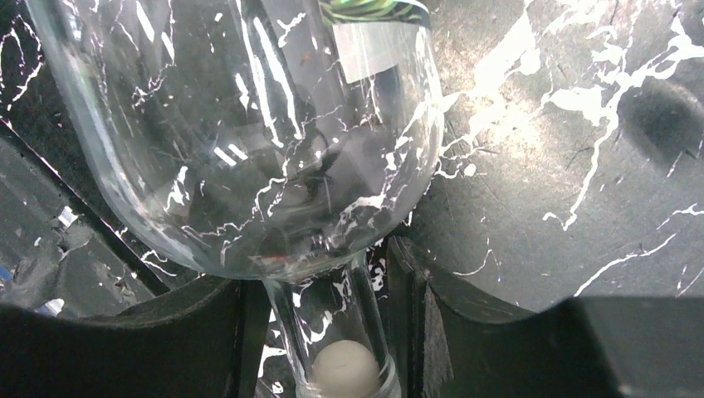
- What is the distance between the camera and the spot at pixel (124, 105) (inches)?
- 3.1 inches.
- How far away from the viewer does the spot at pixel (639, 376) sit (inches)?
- 1.2 inches.
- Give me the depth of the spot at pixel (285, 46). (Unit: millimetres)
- 76 millimetres.
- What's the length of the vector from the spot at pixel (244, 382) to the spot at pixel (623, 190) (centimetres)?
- 14.5 centimetres.
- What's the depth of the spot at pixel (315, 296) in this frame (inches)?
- 4.7 inches.
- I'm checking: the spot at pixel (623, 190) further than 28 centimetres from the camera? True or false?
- False.
